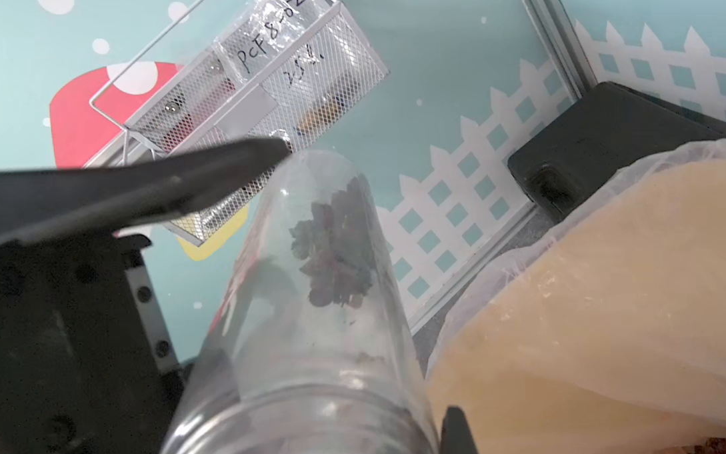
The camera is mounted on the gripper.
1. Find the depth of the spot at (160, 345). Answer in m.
0.166m
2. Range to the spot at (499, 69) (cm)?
62.0cm
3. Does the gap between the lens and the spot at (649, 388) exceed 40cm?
no
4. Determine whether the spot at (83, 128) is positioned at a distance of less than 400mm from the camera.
no
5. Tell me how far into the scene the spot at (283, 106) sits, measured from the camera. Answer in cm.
42.9cm
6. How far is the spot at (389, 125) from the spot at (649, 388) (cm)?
45.8cm
